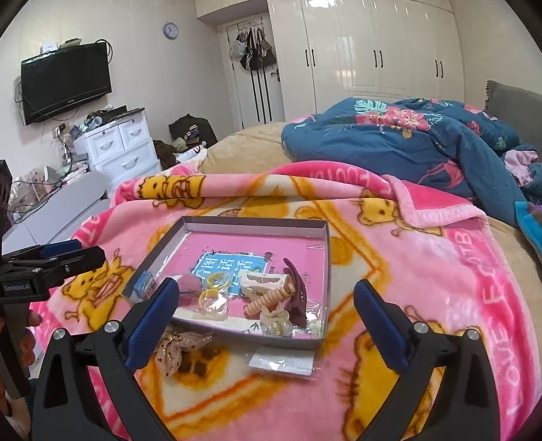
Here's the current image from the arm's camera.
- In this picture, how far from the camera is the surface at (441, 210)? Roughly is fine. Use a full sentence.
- Seen from the camera, the surface at (441, 210) lies at a depth of 0.37 m.
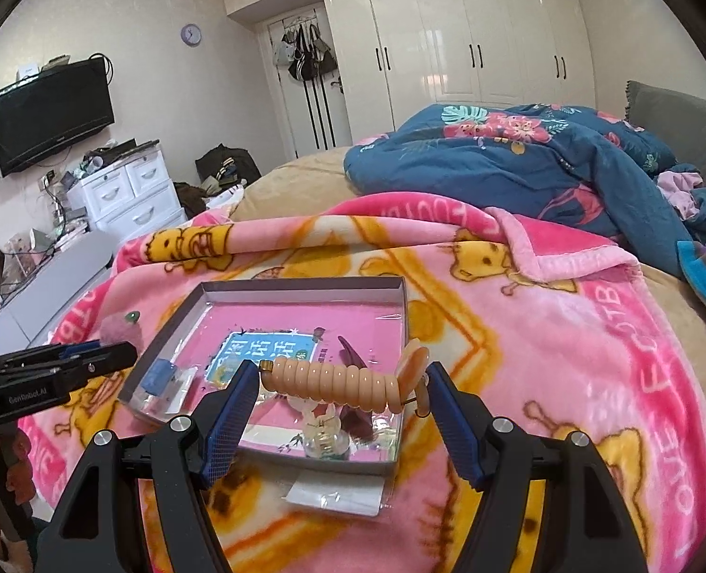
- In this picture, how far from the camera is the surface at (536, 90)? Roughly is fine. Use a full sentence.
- Seen from the camera, the surface at (536, 90) lies at a depth of 1.67 m.
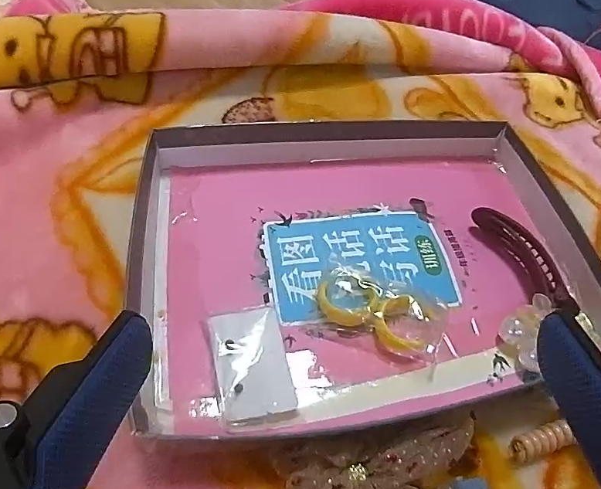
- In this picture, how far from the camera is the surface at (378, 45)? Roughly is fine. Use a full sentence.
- Seen from the camera, the surface at (378, 45) lies at a depth of 0.44 m.
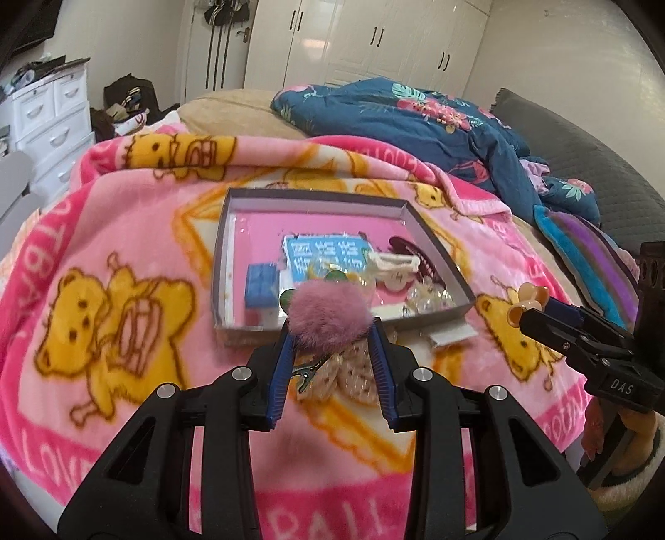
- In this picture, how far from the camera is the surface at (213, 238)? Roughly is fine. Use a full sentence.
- Seen from the camera, the surface at (213, 238) lies at a depth of 0.30 m.
